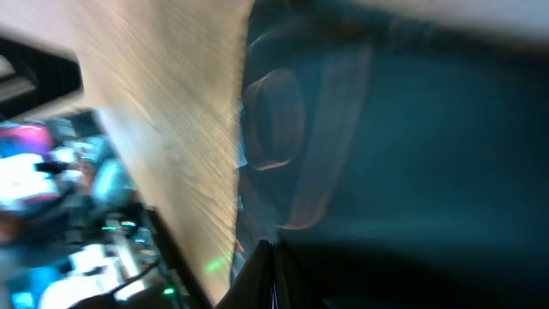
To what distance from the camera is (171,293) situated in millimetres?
383

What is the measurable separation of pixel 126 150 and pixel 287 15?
49.8 centimetres

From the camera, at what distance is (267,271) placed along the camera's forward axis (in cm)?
7.2

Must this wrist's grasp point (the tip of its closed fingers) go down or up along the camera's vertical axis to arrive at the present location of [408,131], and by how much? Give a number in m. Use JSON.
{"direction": "up", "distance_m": 0.042}

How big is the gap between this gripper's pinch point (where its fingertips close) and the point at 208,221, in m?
0.203

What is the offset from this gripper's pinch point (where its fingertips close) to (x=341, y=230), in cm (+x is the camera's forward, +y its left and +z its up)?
(2.0, -2.9, 0.3)

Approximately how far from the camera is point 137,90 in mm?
346

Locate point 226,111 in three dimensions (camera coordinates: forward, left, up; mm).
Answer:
(190, 31, 29)

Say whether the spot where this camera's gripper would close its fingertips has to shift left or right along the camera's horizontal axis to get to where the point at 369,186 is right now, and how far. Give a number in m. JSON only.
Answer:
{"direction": "right", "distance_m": 0.037}

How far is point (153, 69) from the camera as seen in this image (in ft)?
0.913

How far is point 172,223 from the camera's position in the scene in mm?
405

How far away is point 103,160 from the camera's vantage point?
192.0 cm

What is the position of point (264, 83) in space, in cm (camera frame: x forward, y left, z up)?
(13.5, 0.4, 3.4)

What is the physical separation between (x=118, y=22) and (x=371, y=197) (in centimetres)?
35.5

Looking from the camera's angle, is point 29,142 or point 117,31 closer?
point 117,31

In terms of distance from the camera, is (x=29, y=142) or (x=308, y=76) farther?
(x=29, y=142)

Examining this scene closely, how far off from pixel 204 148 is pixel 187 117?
3.4 cm

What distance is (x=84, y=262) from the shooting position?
1.671m

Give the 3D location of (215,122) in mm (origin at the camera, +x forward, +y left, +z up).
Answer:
(206, 42, 23)

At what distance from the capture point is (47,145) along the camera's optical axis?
2.500 metres

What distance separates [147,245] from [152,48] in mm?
327

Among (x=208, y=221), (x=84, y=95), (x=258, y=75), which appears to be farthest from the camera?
(x=84, y=95)

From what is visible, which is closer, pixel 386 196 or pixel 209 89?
pixel 386 196

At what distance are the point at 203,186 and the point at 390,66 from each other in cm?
21.0

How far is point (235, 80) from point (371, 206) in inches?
4.30

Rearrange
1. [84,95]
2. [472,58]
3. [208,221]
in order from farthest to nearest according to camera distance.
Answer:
[84,95], [208,221], [472,58]

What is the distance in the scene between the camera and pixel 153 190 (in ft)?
1.459
